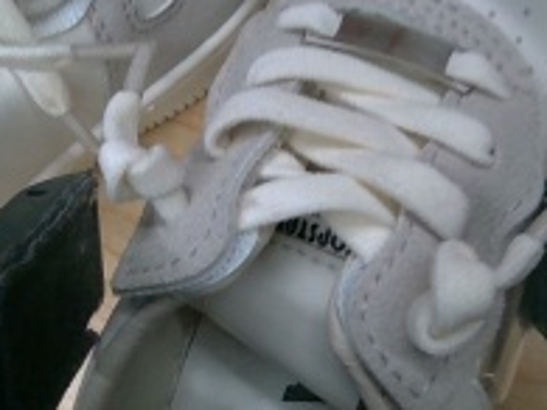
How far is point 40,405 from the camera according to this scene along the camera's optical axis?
0.251ft

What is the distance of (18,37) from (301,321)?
66 millimetres

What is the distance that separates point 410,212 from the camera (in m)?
0.074

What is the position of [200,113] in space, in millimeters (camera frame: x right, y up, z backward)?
(-19, 23, -154)

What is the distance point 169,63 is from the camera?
133 mm

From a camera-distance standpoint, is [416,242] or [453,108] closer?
[416,242]

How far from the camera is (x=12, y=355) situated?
0.225 feet

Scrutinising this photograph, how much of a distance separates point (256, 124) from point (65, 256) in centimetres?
3.2

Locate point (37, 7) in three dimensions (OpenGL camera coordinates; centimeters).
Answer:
(-4.2, 3.5, -10.7)

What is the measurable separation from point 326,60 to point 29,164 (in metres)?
0.058

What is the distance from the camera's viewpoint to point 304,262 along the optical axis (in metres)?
0.090

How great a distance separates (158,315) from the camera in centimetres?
8.2

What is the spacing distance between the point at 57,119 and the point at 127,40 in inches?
0.83

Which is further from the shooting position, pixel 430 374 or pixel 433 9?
pixel 433 9

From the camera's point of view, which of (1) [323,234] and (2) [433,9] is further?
(2) [433,9]

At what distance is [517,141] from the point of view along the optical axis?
8.3 cm

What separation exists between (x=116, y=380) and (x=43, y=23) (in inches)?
2.57

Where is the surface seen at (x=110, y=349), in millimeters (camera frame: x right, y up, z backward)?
(-22, -19, -82)

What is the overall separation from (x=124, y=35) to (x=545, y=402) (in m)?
0.115

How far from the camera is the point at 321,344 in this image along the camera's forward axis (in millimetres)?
90

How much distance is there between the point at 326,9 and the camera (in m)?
0.102
